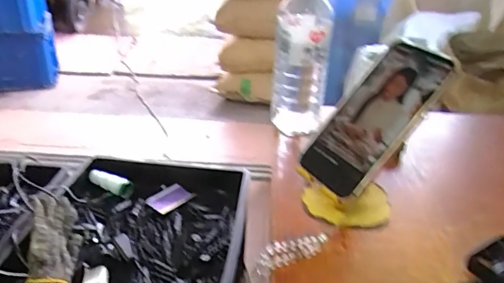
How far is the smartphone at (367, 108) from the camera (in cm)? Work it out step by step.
Opposite edges: (429, 47), (323, 184)
True span parallel to the image plane: about 17.0 cm
Apparent span = sqrt((429 - 323)^2 + (184 - 47)^2) = 173 px
Focal length: about 420 px
Distance = focal length * true span / apparent span = 420 * 17.0 / 173 = 41.3 cm
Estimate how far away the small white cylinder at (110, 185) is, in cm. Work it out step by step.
Opposite edges: (88, 174), (133, 190)
True span parallel to the image plane: about 11.2 cm
Apparent span = sqrt((133 - 88)^2 + (190 - 174)^2) = 48 px
Distance = focal length * true span / apparent span = 420 * 11.2 / 48 = 98.0 cm
